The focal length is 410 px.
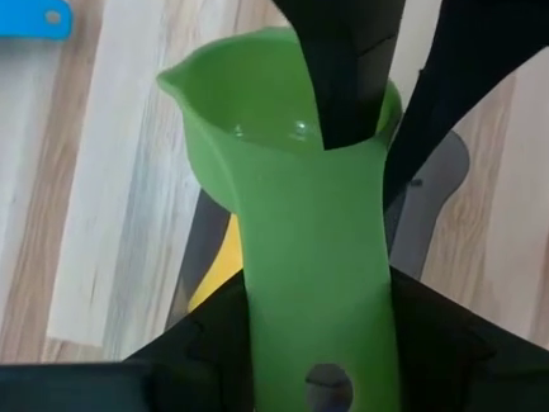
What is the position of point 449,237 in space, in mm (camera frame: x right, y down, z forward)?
(129, 23, 300)

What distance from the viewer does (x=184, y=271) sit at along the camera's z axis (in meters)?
0.30

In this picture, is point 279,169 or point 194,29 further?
point 194,29

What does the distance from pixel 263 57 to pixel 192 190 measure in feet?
0.62

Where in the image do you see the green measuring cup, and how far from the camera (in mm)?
(299, 233), 91 mm

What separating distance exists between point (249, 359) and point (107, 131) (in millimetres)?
269

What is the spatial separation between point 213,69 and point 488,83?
0.269 feet

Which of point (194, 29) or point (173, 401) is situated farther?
point (194, 29)

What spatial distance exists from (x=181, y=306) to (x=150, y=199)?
8.3 cm

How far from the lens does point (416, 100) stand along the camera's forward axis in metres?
0.10

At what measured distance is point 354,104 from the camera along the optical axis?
104mm

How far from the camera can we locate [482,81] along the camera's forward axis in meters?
0.09

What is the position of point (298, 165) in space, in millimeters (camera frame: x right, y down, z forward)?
(6, -10, 97)

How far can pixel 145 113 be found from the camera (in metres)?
0.31

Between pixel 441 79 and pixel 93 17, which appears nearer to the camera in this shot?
pixel 441 79

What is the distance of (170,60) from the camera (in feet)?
1.01

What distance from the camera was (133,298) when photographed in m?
0.31

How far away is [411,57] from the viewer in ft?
0.99
